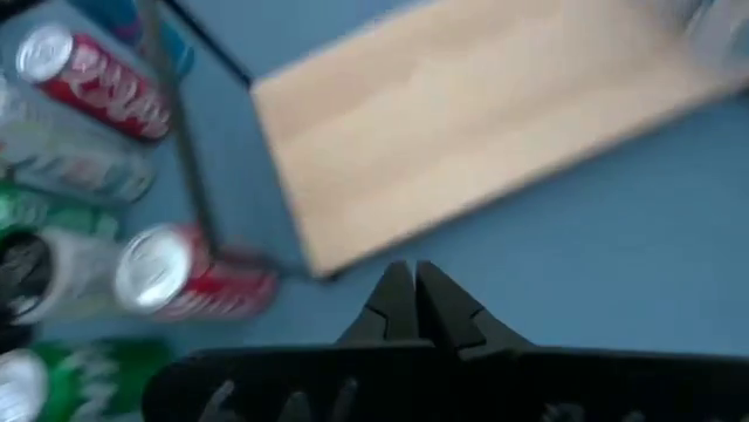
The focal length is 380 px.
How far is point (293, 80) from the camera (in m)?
0.36
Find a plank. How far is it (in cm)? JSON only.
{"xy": [476, 92], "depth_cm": 31.4}
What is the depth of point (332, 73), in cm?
35.0
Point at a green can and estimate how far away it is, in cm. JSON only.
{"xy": [66, 382], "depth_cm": 24.9}
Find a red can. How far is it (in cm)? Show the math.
Pixel: (66, 63)
Opposite edges: (83, 110), (111, 54)
Apparent size = √((111 - 83)² + (110 - 54)²) = 63 px
Real size ≈ 5.6 cm
Depth = focal length · real size / apparent size = 380 · 5.6 / 63 = 33.8 cm
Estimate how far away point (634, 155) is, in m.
0.32
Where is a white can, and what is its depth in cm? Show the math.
Pixel: (59, 263)
Opposite edges: (60, 229), (60, 315)
Apparent size = 315 - 229 = 86 px
Real size ≈ 5.3 cm
Depth = focal length · real size / apparent size = 380 · 5.3 / 86 = 23.4 cm
